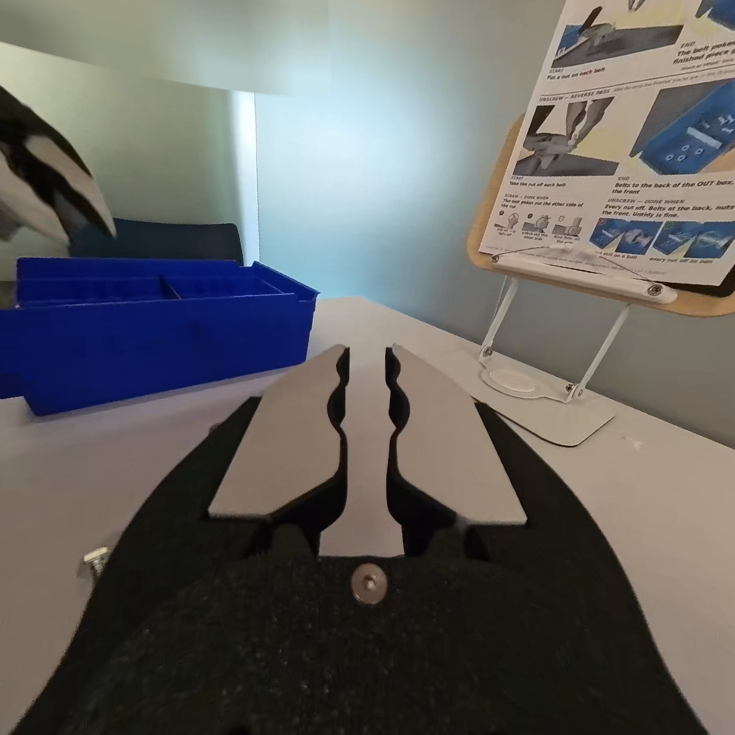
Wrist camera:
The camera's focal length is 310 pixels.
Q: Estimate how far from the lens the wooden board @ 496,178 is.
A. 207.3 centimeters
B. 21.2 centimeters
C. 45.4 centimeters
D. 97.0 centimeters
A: C
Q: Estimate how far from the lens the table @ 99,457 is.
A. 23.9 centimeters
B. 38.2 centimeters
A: A
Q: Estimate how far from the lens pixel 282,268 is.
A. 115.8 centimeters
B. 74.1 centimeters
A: A
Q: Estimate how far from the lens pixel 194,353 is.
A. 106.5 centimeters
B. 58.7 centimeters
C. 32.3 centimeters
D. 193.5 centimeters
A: C
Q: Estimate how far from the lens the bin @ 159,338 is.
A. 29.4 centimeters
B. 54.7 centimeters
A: A
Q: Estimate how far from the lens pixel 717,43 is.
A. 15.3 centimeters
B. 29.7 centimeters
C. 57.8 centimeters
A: B
